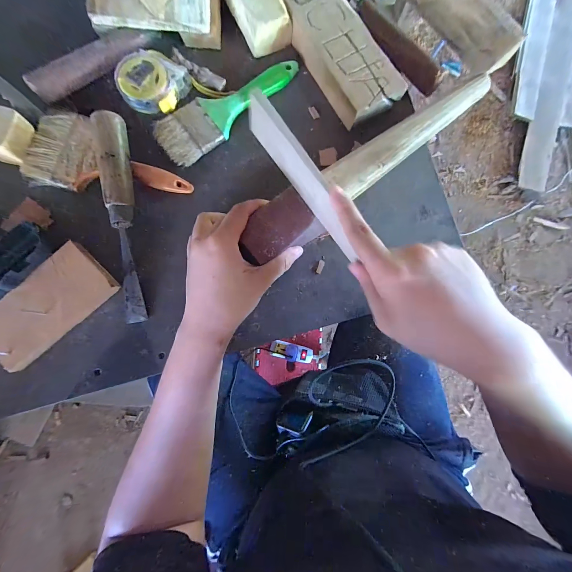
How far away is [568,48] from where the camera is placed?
4.098 ft

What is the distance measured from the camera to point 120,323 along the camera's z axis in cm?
30.7

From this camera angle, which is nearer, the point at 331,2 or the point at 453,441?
the point at 331,2

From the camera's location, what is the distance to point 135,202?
0.31 meters

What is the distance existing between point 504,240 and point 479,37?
108.0cm

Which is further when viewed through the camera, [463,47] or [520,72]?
[520,72]

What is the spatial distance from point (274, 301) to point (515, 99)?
159.0 cm

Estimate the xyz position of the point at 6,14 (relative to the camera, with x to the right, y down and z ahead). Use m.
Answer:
(-0.419, -0.408, 0.410)

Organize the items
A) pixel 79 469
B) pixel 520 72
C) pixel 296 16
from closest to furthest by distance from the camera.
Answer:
pixel 296 16 < pixel 79 469 < pixel 520 72

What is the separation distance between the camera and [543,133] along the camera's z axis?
1.22 meters

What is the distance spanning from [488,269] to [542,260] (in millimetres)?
242

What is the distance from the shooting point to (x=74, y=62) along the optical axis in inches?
12.27

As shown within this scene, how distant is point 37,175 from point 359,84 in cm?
38.3

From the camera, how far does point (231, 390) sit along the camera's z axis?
1.572 ft

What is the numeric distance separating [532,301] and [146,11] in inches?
59.85

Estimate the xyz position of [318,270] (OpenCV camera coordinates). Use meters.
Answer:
(0.038, -0.018, 0.324)

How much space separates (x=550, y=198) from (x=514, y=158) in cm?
24.3

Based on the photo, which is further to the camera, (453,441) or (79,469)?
(79,469)

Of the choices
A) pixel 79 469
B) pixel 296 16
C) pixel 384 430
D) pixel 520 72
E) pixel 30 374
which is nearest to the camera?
pixel 30 374

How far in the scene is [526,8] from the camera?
124.6 cm

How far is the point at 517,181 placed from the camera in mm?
1173

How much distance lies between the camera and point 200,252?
25.5 centimetres

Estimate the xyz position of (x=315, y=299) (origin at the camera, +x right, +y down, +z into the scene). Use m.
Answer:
(0.035, 0.016, 0.323)
